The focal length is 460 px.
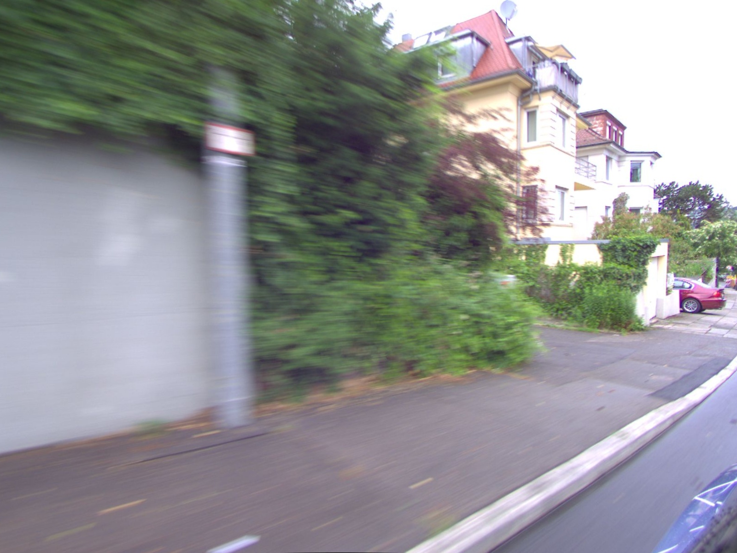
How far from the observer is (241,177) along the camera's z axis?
3.91 m

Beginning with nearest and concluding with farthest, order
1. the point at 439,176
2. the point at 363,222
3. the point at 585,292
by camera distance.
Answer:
the point at 363,222, the point at 439,176, the point at 585,292

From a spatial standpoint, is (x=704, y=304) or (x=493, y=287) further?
(x=704, y=304)

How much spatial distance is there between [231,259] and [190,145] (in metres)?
1.02

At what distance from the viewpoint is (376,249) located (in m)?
5.50

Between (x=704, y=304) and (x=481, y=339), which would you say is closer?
(x=481, y=339)

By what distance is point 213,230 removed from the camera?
3.74 m

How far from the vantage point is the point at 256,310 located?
4267 millimetres

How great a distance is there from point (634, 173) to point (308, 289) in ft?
110

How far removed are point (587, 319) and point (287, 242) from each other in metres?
11.7

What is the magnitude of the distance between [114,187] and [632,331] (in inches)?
524

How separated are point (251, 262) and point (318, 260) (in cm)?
73

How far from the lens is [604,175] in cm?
2873

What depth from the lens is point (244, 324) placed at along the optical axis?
148 inches

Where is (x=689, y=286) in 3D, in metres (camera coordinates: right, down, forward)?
(13.10, 0.39, 19.57)

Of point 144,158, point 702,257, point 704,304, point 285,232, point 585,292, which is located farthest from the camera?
point 702,257

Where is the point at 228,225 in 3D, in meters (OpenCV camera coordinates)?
(-1.14, -0.40, 3.62)

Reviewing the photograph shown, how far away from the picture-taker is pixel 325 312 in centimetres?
444

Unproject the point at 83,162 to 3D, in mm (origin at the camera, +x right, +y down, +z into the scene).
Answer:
(-2126, -819, 3281)

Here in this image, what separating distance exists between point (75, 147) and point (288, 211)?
177cm

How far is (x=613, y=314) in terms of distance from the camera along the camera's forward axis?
44.0 feet

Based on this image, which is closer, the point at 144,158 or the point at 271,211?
the point at 144,158

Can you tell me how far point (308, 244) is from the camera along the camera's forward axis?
462 cm
